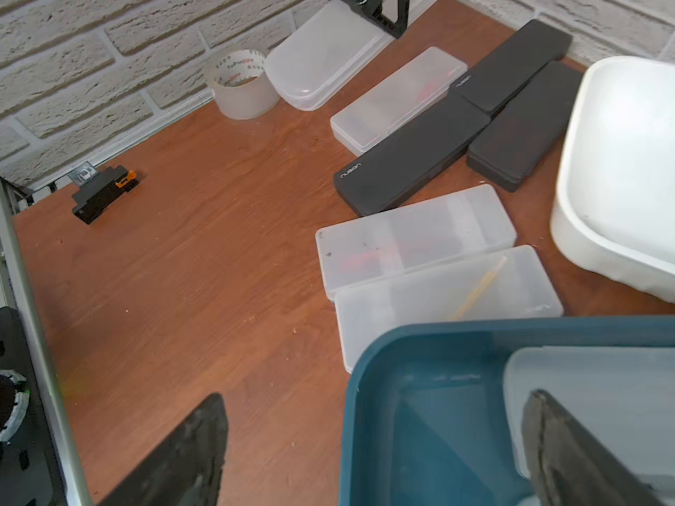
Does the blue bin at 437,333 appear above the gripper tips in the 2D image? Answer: yes
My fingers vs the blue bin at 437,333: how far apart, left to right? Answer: 42 millimetres right
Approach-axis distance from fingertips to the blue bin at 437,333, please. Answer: around 136 millimetres
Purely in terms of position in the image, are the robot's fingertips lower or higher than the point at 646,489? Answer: higher
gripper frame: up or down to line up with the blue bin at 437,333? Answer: down
